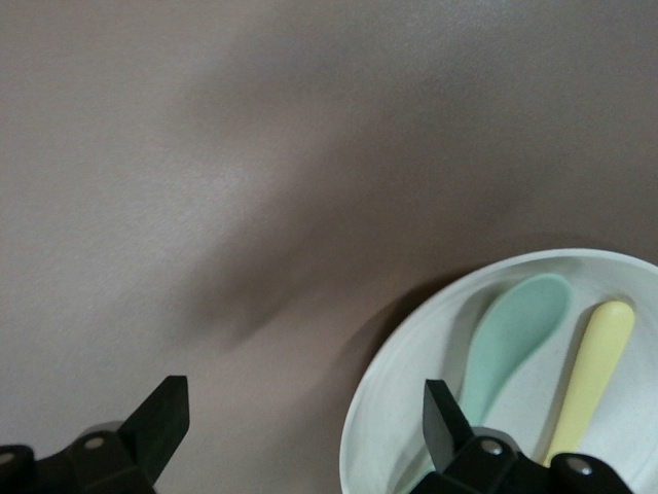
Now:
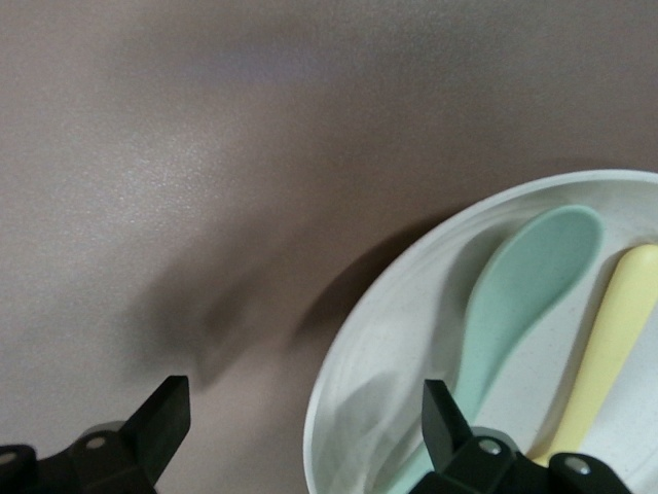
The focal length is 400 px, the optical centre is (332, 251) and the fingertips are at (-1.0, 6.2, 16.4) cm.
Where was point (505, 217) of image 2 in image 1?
[498, 279]
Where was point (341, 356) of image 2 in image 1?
[370, 384]
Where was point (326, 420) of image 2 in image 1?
[357, 436]
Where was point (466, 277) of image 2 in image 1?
[468, 324]
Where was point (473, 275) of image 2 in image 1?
[473, 322]
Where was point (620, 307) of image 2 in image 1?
[595, 350]
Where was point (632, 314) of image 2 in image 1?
[605, 356]
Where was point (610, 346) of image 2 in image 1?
[588, 382]
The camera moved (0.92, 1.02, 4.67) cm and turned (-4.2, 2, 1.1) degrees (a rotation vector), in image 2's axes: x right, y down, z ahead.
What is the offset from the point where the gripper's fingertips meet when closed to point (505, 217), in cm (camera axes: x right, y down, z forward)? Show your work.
In image 1: (498, 279)
Lens distortion: small
With the camera's turn undone = (498, 279) rotated by (4.2, -2, -1.1) degrees = (482, 246)
Shift in y = 246 - 217 = 29 px
Pixels from centre = 246 - 251 = -5 px
Depth = (focal length · move down - pixels from centre · move ahead) / shift = (400 · 1.02 - (-5) · 4.67) / 29 = (408 - (-23.35)) / 29 = 431.35 / 29 = 14.9 cm
Right of the camera = (x - centre x) · depth / focal length = (505 - 332) · 14.9 / 400 = 6.4 cm
Down from the camera = (y - centre y) · depth / focal length = (217 - 251) · 14.9 / 400 = -1.3 cm
Offset = (right, down, depth) - fingertips = (6.4, -1.3, 14.9) - (-1.0, 6.2, 16.4) = (7.4, -7.5, -1.5) cm
Between the fingers? no
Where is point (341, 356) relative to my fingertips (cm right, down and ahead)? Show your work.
In image 1: (370, 384)
Lens distortion: small
With the camera's turn undone = (370, 384) rotated by (4.2, -2, -1.1) degrees = (358, 351)
Shift in x = 358 - 341 = 17 px
Pixels from centre = 358 - 332 = 26 px
Depth = (focal length · move right - pixels from centre · move ahead) / shift = (400 · 0.92 - 26 · 4.67) / 17 = (368 - 121.42) / 17 = 246.58 / 17 = 14.5 cm
Right of the camera = (x - centre x) · depth / focal length = (341 - 332) · 14.5 / 400 = 0.3 cm
Down from the camera = (y - centre y) · depth / focal length = (356 - 251) · 14.5 / 400 = 3.8 cm
Offset = (right, down, depth) - fingertips = (0.3, 3.8, 14.5) - (-1.0, 6.2, 16.4) = (1.3, -2.4, -1.9) cm
Between the fingers? no
